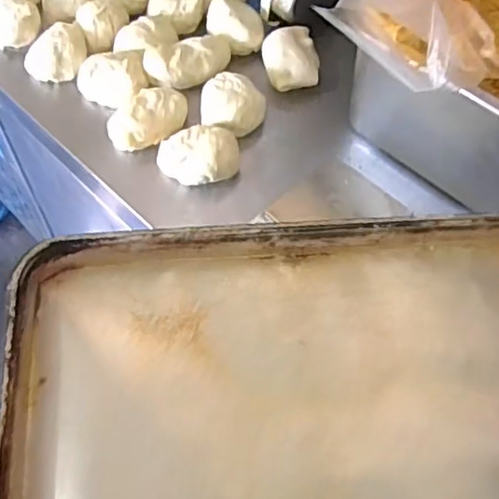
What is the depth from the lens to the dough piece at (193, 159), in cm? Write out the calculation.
Edges: (156, 155), (240, 155)
Real size across the line of sight ≈ 8.5 cm
Size in pixels = 240 − 156 = 84 px
Focal length ≈ 620 px
Depth = focal length × real size ÷ size in pixels = 620 × 8.5 ÷ 84 = 62.7 cm
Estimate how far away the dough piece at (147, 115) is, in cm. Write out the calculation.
Edges: (112, 143), (184, 95)
Real size across the line of sight ≈ 9.3 cm
Size in pixels = √((184 − 112)² + (143 − 95)²) = 87 px
Depth = focal length × real size ÷ size in pixels = 620 × 9.3 ÷ 87 = 66.3 cm
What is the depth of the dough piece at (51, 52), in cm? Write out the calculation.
Edges: (24, 56), (87, 56)
Real size across the line of sight ≈ 7.4 cm
Size in pixels = 87 − 24 = 63 px
Depth = focal length × real size ÷ size in pixels = 620 × 7.4 ÷ 63 = 72.8 cm
